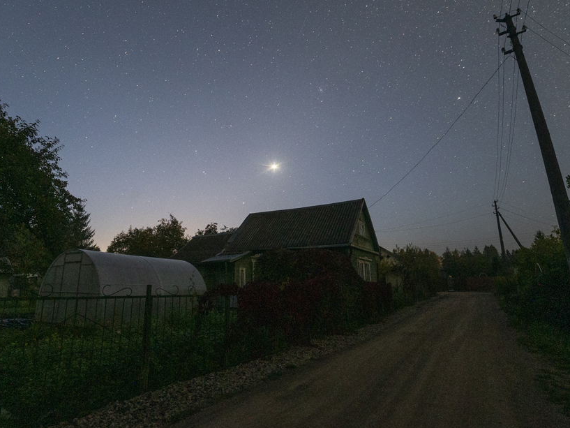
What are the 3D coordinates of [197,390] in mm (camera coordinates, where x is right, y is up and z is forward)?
(-1549, -3064, 6069)

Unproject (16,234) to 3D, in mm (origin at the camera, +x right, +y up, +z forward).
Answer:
(-12477, -901, 15334)

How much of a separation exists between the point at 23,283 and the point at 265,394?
103 feet

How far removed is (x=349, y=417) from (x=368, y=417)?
25cm

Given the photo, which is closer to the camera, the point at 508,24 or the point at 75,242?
the point at 508,24

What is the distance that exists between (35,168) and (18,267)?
606 centimetres

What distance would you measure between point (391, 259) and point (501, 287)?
10051 millimetres

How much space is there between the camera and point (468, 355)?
8770 millimetres

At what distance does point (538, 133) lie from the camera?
8.92m

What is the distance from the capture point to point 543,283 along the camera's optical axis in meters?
12.2

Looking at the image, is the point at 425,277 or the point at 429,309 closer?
the point at 429,309

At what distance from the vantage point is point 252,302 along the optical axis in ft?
27.6

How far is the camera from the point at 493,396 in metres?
5.70

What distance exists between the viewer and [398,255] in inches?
1775

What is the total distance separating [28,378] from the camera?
5472 mm

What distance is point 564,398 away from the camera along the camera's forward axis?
5.61 meters

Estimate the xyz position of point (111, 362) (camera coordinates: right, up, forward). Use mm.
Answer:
(-2960, -2503, 5818)

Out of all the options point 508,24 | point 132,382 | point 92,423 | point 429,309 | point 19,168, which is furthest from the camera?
point 429,309

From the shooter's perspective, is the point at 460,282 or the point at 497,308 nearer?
the point at 497,308

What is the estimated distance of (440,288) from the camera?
52.8 meters

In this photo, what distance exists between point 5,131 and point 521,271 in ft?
106

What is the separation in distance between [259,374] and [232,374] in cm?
54

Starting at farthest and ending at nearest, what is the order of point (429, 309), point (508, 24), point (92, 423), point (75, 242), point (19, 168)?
point (75, 242) → point (429, 309) → point (19, 168) → point (508, 24) → point (92, 423)
